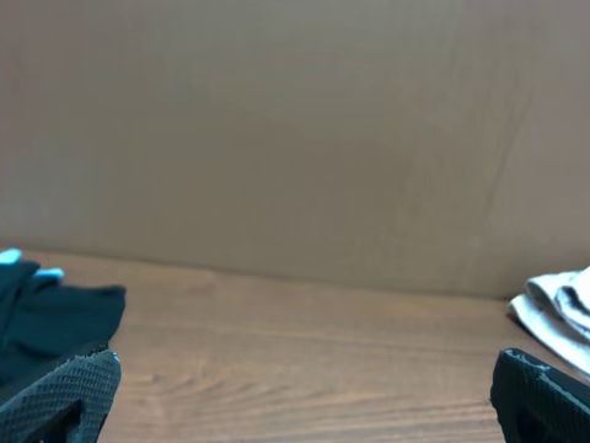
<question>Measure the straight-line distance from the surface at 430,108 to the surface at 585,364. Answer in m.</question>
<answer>That's roughly 0.393 meters.</answer>
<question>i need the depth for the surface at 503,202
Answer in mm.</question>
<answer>Depth: 615 millimeters.</answer>
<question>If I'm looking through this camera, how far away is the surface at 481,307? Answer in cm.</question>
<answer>The camera is 65.4 centimeters from the surface at 481,307.</answer>
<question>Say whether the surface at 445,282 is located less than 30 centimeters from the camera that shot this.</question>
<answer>No.</answer>
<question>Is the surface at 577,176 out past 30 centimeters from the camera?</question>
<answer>Yes.</answer>
